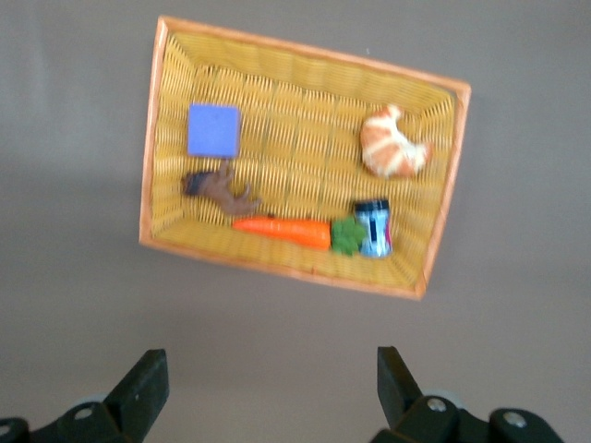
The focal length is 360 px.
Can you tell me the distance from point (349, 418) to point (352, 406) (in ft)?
0.073

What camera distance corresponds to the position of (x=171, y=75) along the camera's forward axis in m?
0.448

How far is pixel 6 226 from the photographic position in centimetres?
52.7

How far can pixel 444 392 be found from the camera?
0.575 m

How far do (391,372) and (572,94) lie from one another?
57.1 centimetres

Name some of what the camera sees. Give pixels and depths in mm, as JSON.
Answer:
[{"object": "yellow tray", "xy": [305, 54], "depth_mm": 429}]

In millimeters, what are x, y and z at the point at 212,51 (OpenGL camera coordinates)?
(-107, 218, -450)

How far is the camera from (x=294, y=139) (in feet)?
1.672

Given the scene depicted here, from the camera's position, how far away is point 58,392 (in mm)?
567

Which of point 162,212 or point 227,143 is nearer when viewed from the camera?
point 227,143

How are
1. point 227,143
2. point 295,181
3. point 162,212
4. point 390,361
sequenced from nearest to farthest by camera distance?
point 390,361, point 227,143, point 162,212, point 295,181

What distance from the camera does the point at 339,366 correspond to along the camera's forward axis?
0.568 m

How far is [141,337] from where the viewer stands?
556 mm

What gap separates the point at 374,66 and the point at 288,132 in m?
0.144

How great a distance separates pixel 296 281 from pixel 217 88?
0.301 meters

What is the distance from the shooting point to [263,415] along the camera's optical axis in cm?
58.0

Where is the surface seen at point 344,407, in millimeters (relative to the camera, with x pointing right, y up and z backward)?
(77, -301, -579)

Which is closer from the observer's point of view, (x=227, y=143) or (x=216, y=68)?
(x=227, y=143)
